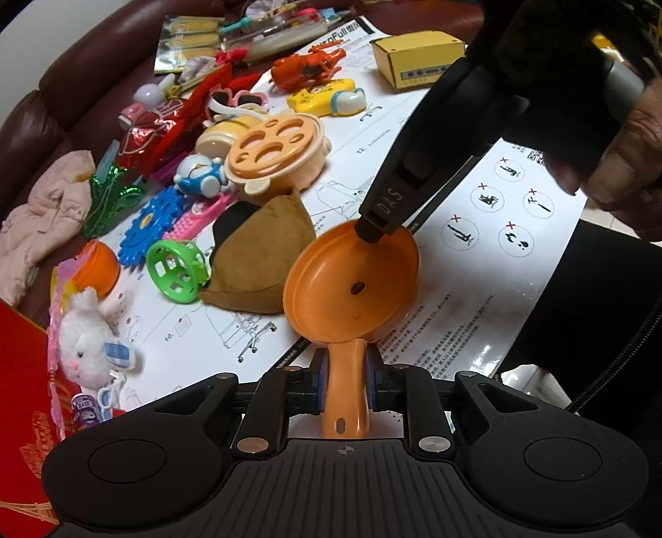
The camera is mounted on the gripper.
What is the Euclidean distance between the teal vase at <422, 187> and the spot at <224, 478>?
not found
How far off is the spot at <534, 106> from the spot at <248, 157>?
0.26 metres
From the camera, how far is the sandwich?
sandwich not found
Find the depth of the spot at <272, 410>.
0.08 metres
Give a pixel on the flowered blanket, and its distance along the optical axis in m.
not in the image
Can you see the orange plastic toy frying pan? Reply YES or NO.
YES
